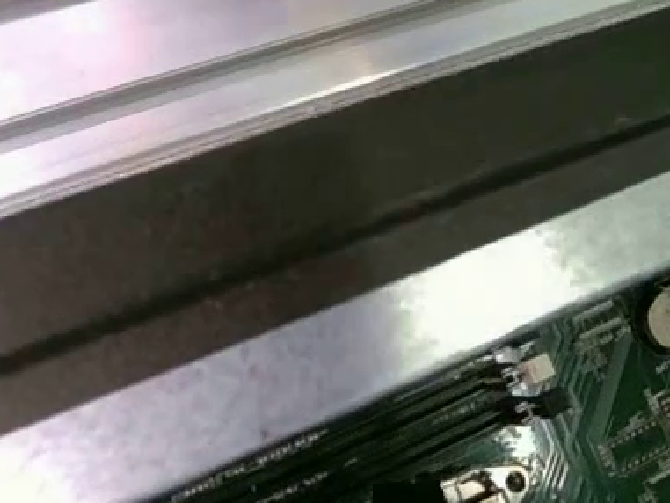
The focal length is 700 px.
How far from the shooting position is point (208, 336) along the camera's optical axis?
0.043 meters

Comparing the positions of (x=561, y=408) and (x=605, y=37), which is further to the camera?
(x=561, y=408)

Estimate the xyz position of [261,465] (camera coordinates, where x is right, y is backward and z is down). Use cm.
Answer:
(-1.9, -18.4, 5.6)

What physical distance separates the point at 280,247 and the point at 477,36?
0.216 m

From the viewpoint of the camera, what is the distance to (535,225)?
48mm

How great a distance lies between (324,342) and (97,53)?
0.657 ft

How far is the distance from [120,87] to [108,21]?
22mm

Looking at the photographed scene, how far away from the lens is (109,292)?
42 mm

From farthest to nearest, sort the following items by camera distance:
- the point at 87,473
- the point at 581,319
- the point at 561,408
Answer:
the point at 581,319 → the point at 561,408 → the point at 87,473

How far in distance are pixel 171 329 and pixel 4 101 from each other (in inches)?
7.75

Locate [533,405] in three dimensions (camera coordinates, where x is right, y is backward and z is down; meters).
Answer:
(0.054, -0.186, 0.041)

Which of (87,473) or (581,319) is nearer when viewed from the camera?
(87,473)

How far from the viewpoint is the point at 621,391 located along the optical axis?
0.205 m

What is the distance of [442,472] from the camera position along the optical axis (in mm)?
191

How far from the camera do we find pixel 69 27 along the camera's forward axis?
218 millimetres

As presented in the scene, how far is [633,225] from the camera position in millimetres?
49

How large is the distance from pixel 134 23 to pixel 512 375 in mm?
157

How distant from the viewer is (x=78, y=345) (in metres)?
0.042

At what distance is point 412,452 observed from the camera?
0.623 feet

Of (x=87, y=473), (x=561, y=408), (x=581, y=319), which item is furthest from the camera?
(x=581, y=319)

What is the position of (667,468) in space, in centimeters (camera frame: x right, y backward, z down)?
(9.9, -20.3, 6.5)

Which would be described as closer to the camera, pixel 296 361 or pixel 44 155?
pixel 296 361
